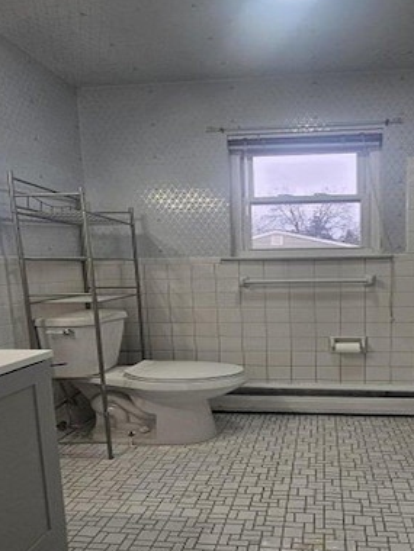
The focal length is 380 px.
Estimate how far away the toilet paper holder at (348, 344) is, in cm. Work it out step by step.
Edge pixels: (329, 345), (367, 346)
Physical span ≈ 22.4 cm
Span in the image = √((367 - 329)² + (346 - 345)²) = 38 px
Depth = focal length × physical span / span in the image = 380 × 22.4 / 38 = 224.0 cm
